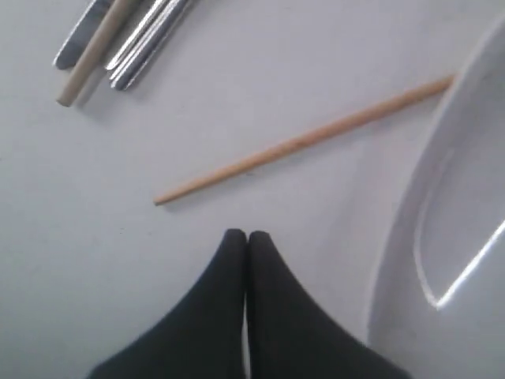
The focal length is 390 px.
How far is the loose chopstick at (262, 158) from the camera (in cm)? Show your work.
Actual size ~ 19.1 cm
Edge pixels: (155, 203), (454, 80)
Size in pixels = sqrt((454 - 155)**2 + (203 - 80)**2) = 323 px
Distance from the camera = focal length * actual size / size in pixels = 390 * 19.1 / 323 = 23.1 cm
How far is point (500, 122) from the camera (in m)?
0.239
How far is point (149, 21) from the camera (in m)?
0.218
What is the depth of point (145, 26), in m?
0.218
